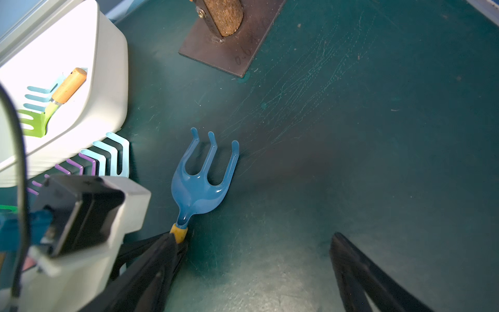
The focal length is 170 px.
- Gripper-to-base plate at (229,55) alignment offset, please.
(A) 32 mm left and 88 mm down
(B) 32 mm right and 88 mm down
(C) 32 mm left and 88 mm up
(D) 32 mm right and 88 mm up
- (C)
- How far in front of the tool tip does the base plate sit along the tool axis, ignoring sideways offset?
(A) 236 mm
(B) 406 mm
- (A)
